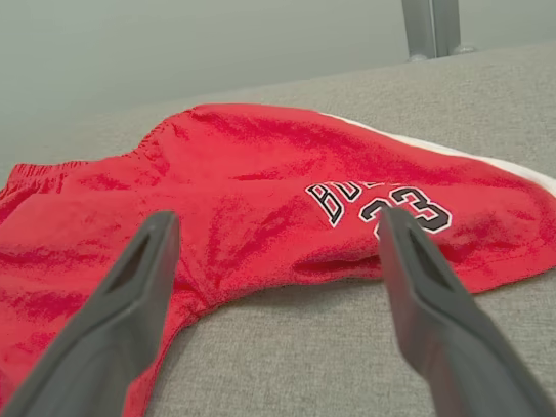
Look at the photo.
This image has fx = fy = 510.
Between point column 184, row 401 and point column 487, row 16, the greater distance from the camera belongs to point column 487, row 16.
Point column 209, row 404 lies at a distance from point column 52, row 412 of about 17.8 centimetres.
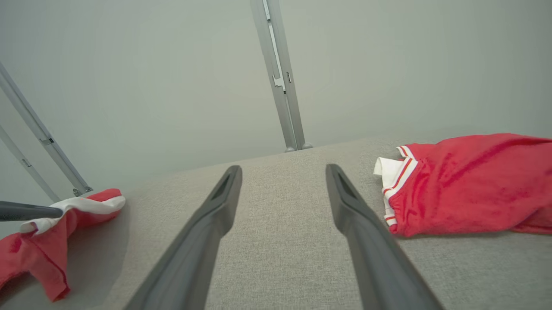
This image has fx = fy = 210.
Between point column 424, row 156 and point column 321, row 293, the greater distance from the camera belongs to point column 424, row 156.
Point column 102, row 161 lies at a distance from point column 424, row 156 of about 114.8 centimetres.
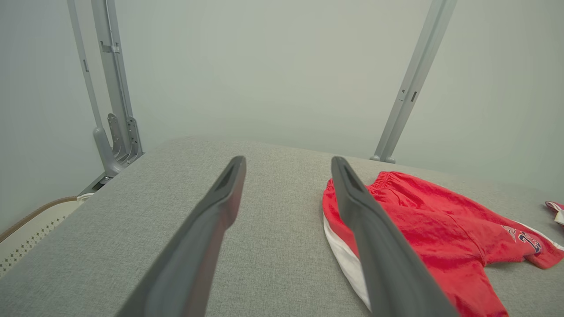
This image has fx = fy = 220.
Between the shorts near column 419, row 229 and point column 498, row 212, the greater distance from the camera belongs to point column 498, row 212.
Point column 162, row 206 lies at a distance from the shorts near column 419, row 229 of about 36.3 centimetres.
